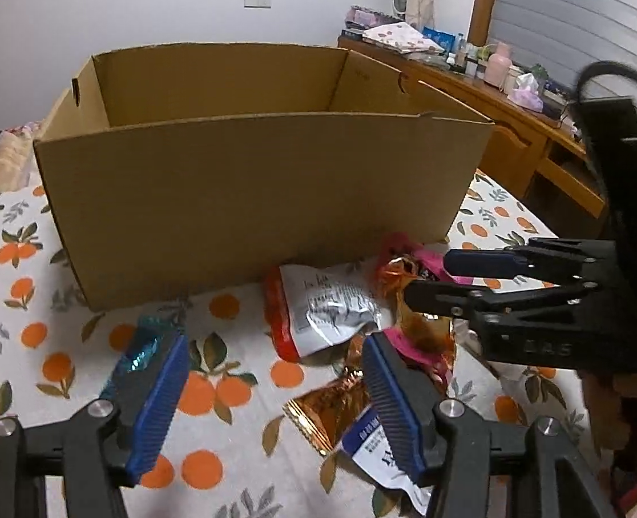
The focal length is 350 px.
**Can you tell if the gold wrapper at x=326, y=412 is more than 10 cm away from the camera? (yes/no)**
yes

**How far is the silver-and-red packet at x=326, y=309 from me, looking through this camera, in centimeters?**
20.9 cm

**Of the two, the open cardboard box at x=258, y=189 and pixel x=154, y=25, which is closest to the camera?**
the open cardboard box at x=258, y=189

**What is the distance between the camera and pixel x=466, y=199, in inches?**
15.5 in

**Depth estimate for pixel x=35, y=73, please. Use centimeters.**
122.5 cm

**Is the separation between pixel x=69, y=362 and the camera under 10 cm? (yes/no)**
no

